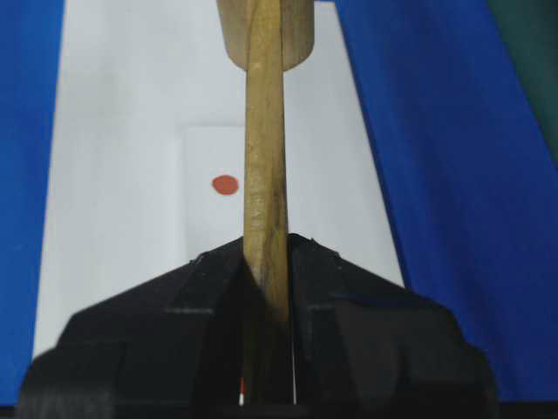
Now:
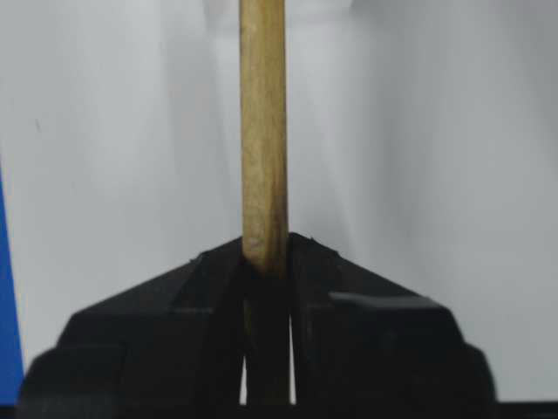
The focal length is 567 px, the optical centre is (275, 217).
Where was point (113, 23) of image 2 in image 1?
out of view
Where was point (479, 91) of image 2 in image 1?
out of view
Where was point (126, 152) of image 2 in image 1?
out of view
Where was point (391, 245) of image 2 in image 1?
out of view
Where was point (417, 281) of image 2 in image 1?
out of view
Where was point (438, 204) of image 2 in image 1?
out of view
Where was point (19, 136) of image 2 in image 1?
out of view
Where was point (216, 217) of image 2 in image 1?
out of view
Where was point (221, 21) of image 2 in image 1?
out of view
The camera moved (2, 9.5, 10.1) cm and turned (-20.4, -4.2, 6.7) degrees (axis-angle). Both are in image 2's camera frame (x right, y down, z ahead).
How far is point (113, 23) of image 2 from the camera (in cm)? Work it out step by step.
In image 1: out of view, so can't triangulate
Depth by eye ≈ 22.2 cm
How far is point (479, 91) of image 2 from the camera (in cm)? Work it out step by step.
In image 1: out of view, so can't triangulate
Depth by eye ≈ 22.1 cm
